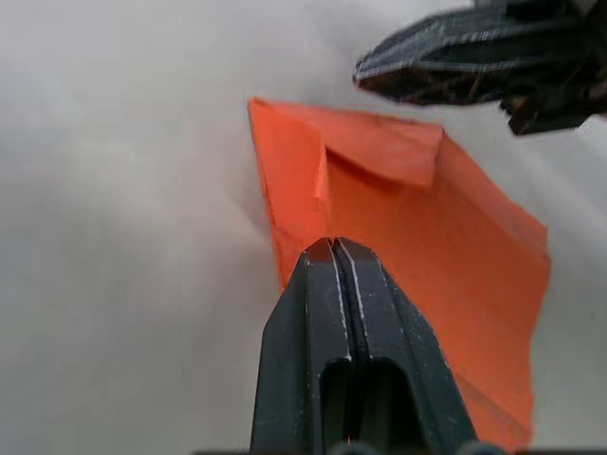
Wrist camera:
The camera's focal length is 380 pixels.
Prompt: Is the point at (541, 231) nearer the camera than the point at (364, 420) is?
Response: no

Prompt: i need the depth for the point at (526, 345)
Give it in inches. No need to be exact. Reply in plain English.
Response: Somewhere near 6 inches.

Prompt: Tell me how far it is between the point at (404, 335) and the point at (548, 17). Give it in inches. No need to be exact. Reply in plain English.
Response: It's about 4 inches.

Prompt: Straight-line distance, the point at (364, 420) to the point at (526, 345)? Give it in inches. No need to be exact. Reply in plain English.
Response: Around 5 inches.

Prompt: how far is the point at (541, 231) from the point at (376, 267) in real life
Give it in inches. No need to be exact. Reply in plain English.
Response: I get 7 inches.

